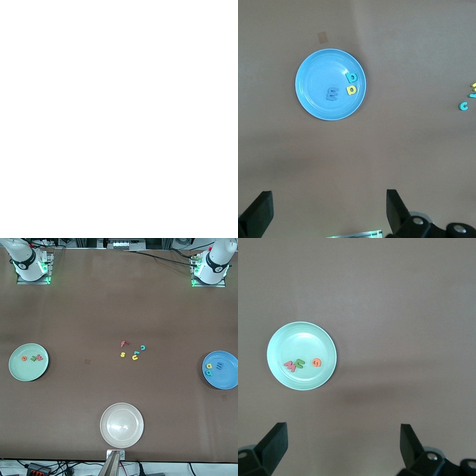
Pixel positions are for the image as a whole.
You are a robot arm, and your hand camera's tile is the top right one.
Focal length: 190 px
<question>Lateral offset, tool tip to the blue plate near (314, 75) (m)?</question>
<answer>left by 0.071 metres</answer>
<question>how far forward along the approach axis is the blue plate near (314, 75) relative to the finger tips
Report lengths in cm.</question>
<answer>39.8 centimetres</answer>
